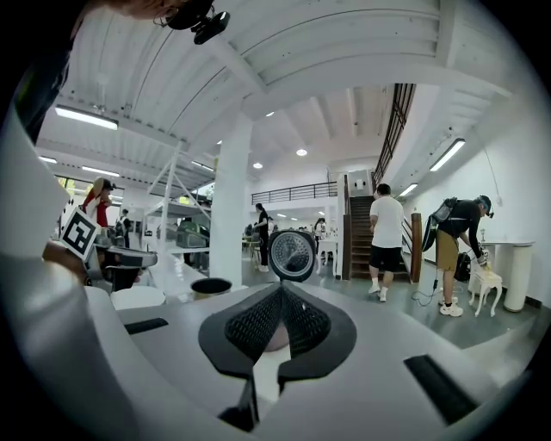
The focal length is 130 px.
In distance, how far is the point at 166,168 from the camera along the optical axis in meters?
1.05

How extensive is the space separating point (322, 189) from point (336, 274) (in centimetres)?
464.7

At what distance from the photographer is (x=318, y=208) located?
20.376 ft

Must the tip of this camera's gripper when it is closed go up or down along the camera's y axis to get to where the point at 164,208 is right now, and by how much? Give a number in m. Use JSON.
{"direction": "up", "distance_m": 0.143}

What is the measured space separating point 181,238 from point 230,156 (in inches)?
37.76

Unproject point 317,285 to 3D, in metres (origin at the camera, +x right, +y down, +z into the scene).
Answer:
(0.646, 1.216, 2.201)

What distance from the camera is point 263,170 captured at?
7818 mm

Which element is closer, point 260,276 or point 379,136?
point 260,276

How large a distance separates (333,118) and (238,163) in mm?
5390

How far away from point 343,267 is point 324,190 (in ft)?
15.10

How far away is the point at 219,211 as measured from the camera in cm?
116.0

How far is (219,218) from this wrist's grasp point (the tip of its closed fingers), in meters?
1.20

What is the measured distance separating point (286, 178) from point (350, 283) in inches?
242.79

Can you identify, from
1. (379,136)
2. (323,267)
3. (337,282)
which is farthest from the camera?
(379,136)

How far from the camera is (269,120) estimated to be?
474.1 centimetres

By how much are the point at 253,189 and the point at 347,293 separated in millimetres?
7630

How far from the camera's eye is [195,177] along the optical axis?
141.8 cm

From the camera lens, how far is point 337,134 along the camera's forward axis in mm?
5391

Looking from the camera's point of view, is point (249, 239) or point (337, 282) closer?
point (337, 282)

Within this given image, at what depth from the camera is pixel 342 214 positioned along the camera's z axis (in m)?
2.47

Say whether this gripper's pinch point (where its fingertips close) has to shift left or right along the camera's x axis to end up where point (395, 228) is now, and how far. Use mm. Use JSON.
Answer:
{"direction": "right", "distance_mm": 1543}

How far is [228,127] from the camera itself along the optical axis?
1.30 metres

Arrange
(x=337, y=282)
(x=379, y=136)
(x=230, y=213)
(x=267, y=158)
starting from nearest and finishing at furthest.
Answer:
(x=230, y=213) → (x=337, y=282) → (x=379, y=136) → (x=267, y=158)

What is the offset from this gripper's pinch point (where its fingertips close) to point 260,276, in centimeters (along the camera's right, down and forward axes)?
(-47.0, 120.5, 258.2)

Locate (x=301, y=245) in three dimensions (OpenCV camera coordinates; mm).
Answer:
(96, 125, 625)

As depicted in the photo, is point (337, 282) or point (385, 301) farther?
point (337, 282)

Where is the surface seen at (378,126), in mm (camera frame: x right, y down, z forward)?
(4069, -3961, 4017)
